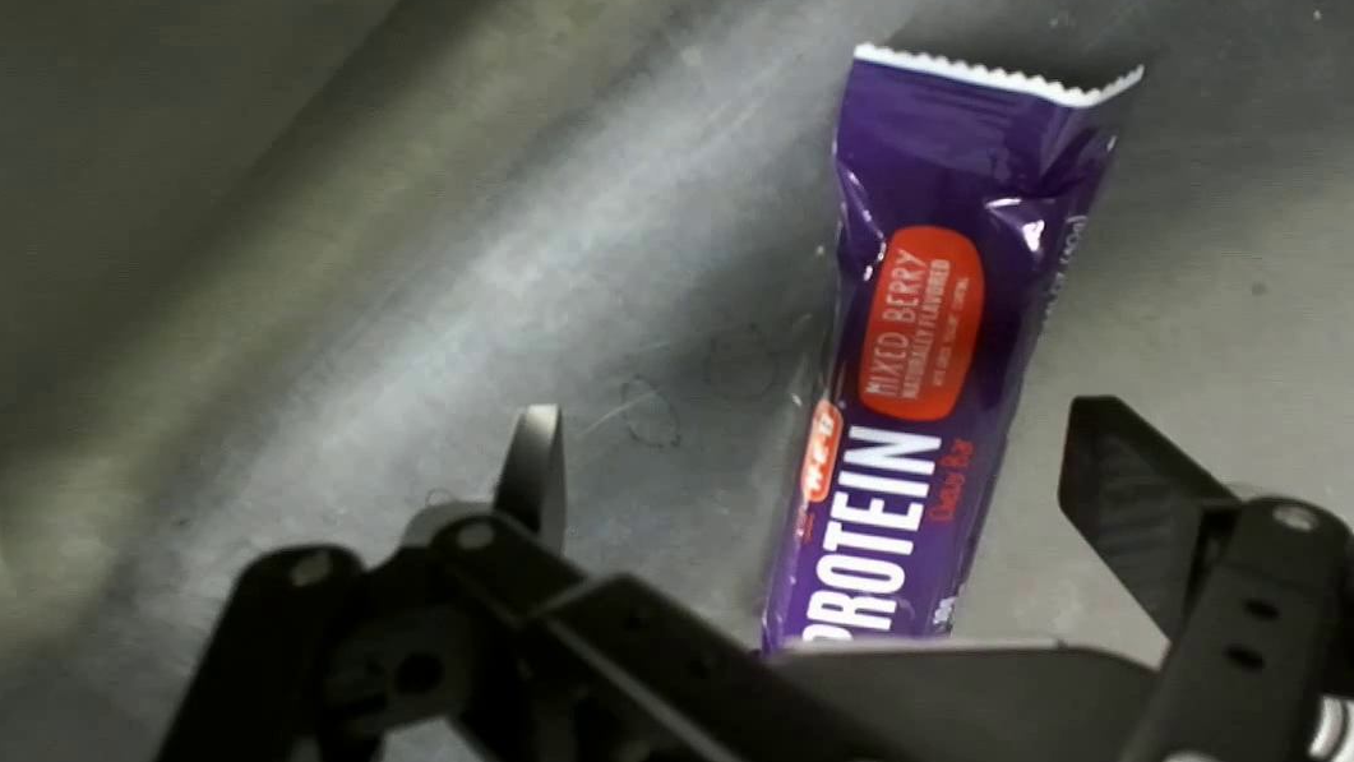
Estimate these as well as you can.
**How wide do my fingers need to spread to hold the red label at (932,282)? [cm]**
1.9 centimetres

